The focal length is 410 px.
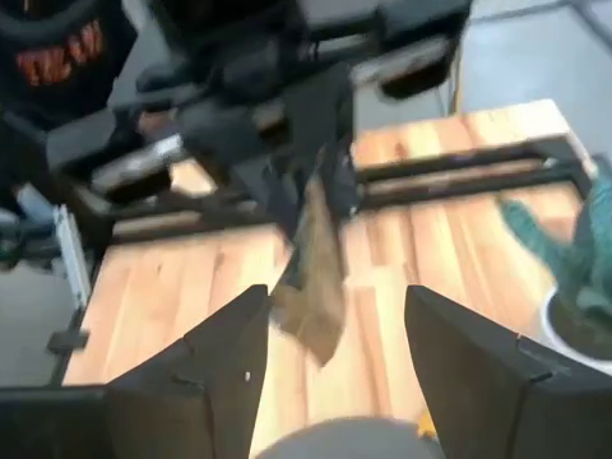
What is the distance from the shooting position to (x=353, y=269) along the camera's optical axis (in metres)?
0.57

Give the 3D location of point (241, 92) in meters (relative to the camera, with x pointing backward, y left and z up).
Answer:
(-0.169, 0.026, 0.056)

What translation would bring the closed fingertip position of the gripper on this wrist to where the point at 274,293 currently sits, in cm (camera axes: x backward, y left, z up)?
(-0.3, 1.8, 0.2)

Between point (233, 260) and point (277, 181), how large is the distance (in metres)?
0.46

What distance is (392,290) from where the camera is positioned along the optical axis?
0.54 m

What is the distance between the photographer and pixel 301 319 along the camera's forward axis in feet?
0.37

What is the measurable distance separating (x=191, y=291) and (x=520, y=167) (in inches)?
20.17

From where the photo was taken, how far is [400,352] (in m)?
0.48

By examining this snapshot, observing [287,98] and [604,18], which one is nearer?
[287,98]

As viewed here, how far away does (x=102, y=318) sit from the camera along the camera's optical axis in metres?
0.60

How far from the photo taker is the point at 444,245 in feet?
1.84

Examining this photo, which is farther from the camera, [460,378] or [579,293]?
[579,293]

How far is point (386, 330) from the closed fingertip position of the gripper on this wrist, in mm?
416

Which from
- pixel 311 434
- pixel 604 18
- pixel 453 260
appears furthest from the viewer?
pixel 604 18

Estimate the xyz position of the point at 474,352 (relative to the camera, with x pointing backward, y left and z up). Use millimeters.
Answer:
(-72, -30, -22)

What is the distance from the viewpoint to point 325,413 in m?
0.46

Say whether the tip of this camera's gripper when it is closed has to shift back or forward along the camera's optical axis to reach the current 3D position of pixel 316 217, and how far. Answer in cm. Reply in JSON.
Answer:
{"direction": "forward", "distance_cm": 2.9}

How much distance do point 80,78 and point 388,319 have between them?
100.5 centimetres

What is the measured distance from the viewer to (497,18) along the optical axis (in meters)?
2.46

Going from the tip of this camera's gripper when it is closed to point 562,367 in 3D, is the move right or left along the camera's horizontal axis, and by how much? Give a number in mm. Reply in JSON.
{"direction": "right", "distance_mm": 30}

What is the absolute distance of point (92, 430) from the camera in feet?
0.11

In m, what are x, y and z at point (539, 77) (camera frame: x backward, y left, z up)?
(-2.059, -1.167, 0.760)

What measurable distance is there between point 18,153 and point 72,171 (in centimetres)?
45.1

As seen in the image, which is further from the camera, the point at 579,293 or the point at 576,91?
the point at 576,91

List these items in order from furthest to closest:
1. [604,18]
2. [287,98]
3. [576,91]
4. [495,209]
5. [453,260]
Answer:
[604,18] → [576,91] → [495,209] → [453,260] → [287,98]

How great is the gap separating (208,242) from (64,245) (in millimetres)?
212

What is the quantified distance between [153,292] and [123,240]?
0.13m
